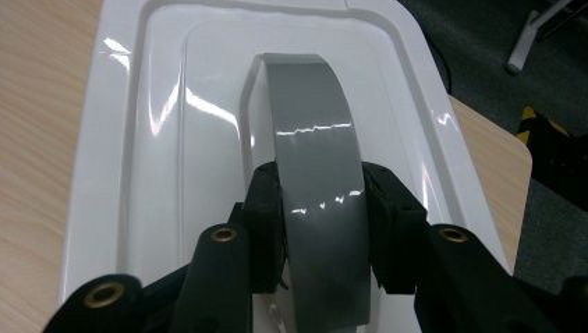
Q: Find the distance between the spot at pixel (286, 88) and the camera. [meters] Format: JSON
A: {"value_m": 0.099}
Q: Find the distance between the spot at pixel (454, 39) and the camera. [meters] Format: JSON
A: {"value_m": 1.367}
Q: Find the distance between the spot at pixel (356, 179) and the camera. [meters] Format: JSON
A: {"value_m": 0.089}
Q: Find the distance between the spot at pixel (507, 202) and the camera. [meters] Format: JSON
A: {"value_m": 0.312}
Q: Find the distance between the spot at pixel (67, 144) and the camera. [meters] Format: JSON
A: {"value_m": 0.234}
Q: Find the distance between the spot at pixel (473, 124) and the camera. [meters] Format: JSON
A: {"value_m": 0.341}
